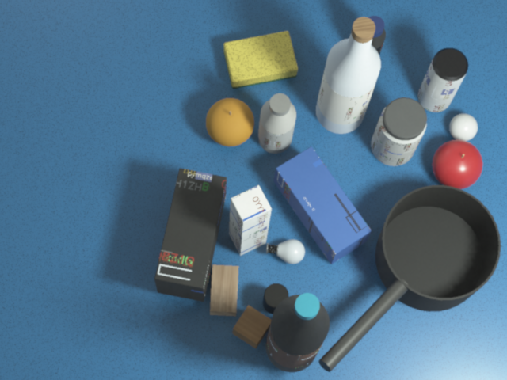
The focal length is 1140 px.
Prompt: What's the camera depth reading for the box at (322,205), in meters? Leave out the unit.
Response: 1.67

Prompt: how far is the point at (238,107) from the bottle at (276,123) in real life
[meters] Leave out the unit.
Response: 0.09

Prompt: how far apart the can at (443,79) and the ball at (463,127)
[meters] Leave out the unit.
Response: 0.11

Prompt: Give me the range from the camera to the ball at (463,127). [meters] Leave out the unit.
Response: 1.74

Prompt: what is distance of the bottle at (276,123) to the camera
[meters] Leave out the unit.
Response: 1.65

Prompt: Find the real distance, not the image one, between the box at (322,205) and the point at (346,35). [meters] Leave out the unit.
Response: 0.31

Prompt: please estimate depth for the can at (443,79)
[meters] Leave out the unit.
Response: 1.67

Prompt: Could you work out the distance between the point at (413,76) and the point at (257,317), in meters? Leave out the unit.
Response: 0.47

